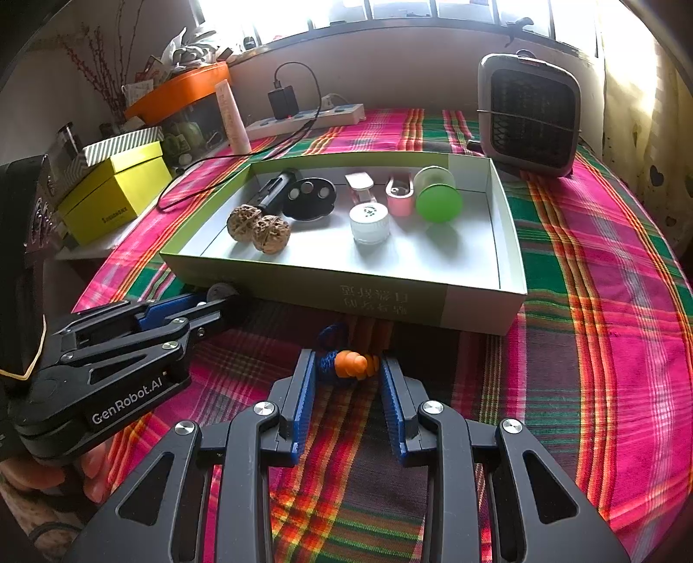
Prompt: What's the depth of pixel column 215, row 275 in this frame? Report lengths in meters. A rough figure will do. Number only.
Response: 0.16

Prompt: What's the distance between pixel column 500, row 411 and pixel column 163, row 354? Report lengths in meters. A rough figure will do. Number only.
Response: 0.15

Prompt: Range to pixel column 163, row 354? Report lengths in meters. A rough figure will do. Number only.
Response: 0.08

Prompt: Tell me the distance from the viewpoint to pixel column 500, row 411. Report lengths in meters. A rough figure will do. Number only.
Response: 0.10

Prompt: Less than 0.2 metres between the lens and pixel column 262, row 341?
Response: Yes

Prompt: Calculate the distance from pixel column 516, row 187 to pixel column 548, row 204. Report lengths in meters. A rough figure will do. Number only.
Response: 0.04

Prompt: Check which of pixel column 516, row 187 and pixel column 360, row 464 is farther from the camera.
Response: pixel column 516, row 187

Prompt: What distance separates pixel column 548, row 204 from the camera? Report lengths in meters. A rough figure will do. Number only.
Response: 0.18

